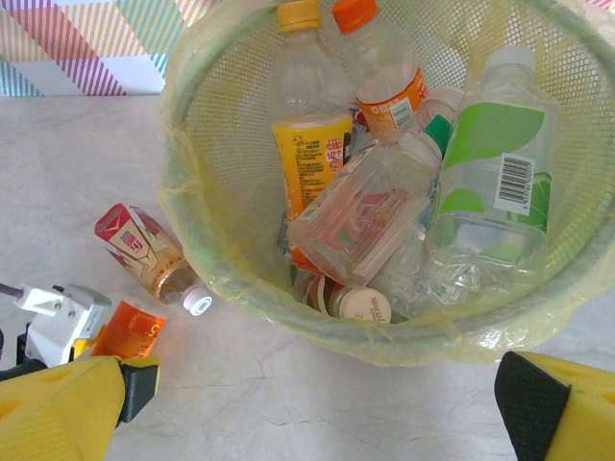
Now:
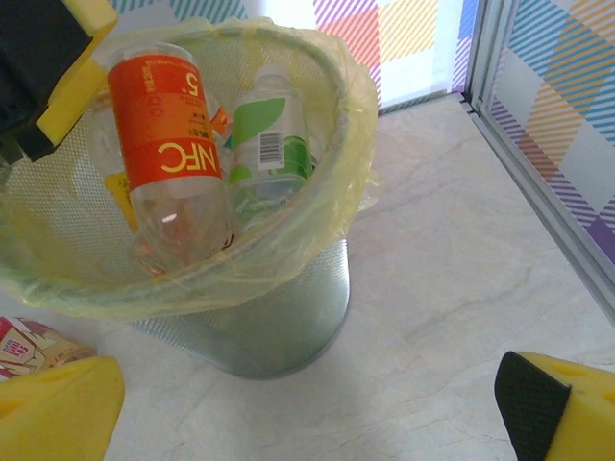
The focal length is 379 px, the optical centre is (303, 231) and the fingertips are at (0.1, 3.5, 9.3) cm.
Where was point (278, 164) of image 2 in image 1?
[521, 208]
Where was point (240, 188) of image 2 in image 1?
[460, 222]
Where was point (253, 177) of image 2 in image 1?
[485, 214]
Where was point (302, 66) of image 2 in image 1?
[564, 58]
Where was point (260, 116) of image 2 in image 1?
[508, 130]
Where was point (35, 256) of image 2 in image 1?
[211, 219]
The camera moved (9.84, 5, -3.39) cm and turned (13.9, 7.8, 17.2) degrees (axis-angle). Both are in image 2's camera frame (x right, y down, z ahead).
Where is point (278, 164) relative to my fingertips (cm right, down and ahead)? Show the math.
Same point in image 1: (521, 208)
Lens distortion: small
With the camera's turn undone = (521, 208) rotated by (-13.9, -7.8, -17.2) degrees = (455, 246)
Parallax in x = 455 - 278 = 177 px
Pixels from centre = 455 - 303 = 152 px
Depth = (focal length × move right - pixels from centre × move ahead) / parallax = (379 × 9.84 - 152 × (-3.39)) / 177 = (3729.36 - (-515.28)) / 177 = 4244.64 / 177 = 24.0 cm
Right of the camera = (x - centre x) × depth / focal length = (278 - 303) × 24.0 / 379 = -1.6 cm
Down from the camera = (y - centre y) × depth / focal length = (164 - 231) × 24.0 / 379 = -4.2 cm
From the fingertips = (right, down, depth) - fingertips = (-1.6, -4.2, 24.0) - (0.1, 3.5, 9.3) = (-1.7, -7.7, 14.7) cm
Between the fingers? no
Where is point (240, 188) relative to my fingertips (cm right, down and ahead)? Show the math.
Same point in image 1: (460, 222)
Lens distortion: small
With the camera's turn undone = (460, 222) rotated by (-13.9, -7.8, -17.2) degrees = (408, 275)
Parallax in x = 408 - 240 = 168 px
Pixels from centre = 408 - 303 = 105 px
Depth = (focal length × move right - pixels from centre × move ahead) / parallax = (379 × 9.84 - 105 × (-3.39)) / 168 = (3729.36 - (-355.95)) / 168 = 4085.31 / 168 = 24.3 cm
Right of the camera = (x - centre x) × depth / focal length = (240 - 303) × 24.3 / 379 = -4.0 cm
Down from the camera = (y - centre y) × depth / focal length = (188 - 231) × 24.3 / 379 = -2.8 cm
From the fingertips = (right, down, depth) - fingertips = (-4.0, -2.8, 24.3) - (0.1, 3.5, 9.3) = (-4.1, -6.3, 15.0) cm
Between the fingers? no
